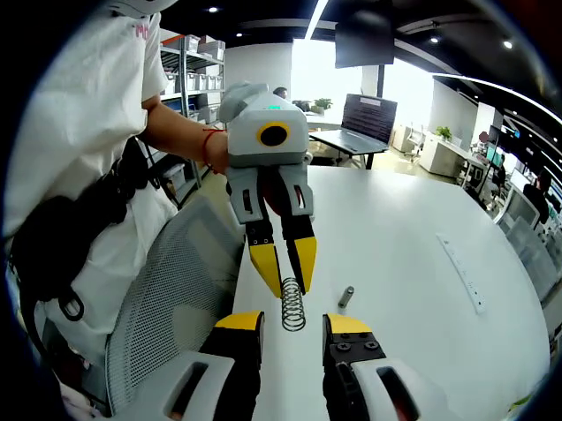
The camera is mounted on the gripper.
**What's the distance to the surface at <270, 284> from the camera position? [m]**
roughly 0.142 m

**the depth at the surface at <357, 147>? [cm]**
roughly 74.3 cm

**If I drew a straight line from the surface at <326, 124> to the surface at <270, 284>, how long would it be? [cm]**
roughly 216.5 cm

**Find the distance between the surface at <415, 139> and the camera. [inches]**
roughly 126.8 in

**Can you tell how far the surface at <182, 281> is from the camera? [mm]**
roughly 267 mm

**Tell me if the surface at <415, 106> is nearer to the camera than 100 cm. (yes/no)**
no

